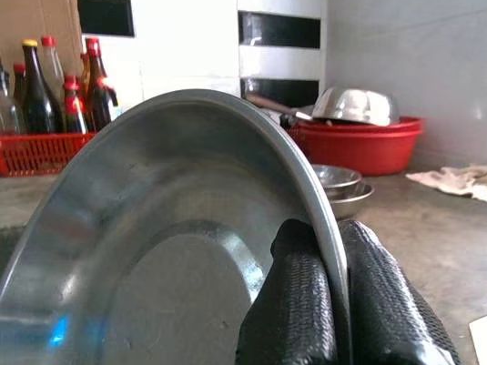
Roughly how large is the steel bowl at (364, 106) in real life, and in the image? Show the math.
Actual size: about 18.1 cm
Endpoints: (317, 101), (398, 110)
Size in the image = sqrt((398 - 317)^2 + (110 - 101)^2) = 81 px
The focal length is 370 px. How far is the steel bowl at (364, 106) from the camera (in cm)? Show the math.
Distance = focal length * actual size / size in the image = 370 * 18.1 / 81 = 82.7 cm
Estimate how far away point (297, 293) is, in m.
0.065
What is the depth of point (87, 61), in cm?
86.0
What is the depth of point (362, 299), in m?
0.068
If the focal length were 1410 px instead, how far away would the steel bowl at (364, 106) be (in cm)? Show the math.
Distance = focal length * actual size / size in the image = 1410 * 18.1 / 81 = 315.1 cm
